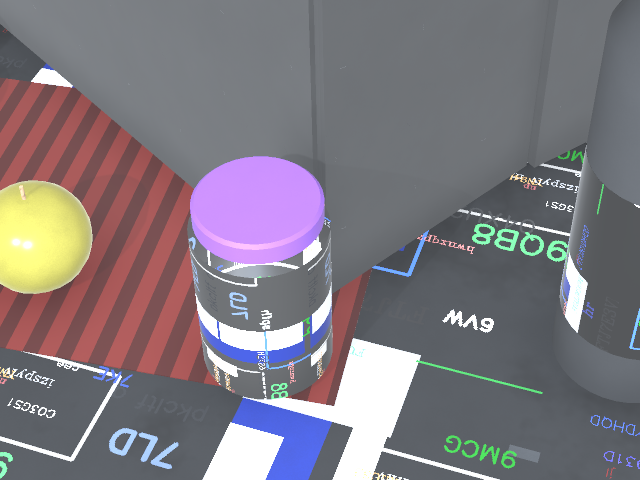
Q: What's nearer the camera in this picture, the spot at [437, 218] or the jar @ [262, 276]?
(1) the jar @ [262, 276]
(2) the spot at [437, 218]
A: 1
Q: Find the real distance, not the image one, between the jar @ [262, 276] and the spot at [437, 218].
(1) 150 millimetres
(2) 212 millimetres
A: 2
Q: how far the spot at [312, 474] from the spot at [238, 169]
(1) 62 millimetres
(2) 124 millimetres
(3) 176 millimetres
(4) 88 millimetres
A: 3
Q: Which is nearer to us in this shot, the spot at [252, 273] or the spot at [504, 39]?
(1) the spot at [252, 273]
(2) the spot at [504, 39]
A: 1
